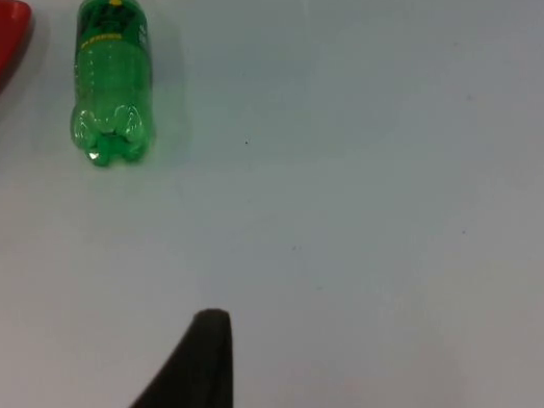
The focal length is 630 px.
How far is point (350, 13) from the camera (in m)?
0.639
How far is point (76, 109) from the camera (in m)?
0.502
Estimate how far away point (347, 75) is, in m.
0.578
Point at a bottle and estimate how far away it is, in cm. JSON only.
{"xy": [111, 116], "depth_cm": 49.0}
